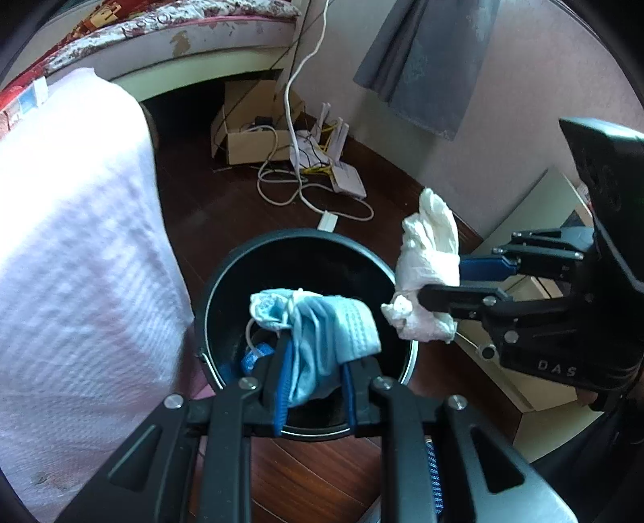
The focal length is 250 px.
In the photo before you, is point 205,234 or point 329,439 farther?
point 205,234

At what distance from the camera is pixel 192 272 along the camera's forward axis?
1.653ft

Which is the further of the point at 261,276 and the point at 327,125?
the point at 327,125

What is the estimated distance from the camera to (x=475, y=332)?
47.4 cm

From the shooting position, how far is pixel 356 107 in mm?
705

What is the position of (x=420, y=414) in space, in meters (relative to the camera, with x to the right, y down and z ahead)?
(0.031, 0.041, 0.059)

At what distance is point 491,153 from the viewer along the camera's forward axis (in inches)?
20.08

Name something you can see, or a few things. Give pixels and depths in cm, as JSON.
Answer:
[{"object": "wad", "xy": [427, 266], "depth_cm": 13.5}, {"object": "bin", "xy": [226, 278], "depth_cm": 26.3}, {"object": "blue face mask", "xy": [322, 322], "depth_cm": 10.2}]

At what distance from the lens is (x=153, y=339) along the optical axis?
0.16m

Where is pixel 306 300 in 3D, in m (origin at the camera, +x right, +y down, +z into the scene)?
(-0.004, 0.012, 0.112)

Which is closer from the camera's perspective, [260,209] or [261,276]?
[261,276]

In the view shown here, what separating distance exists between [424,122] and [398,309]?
0.52 meters

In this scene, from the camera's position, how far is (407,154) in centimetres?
70.8

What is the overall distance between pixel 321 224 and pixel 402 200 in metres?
0.41

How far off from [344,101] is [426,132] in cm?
31.7

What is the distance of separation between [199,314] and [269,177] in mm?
579

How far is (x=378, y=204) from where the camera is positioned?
744 millimetres

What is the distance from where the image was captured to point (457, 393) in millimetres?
489
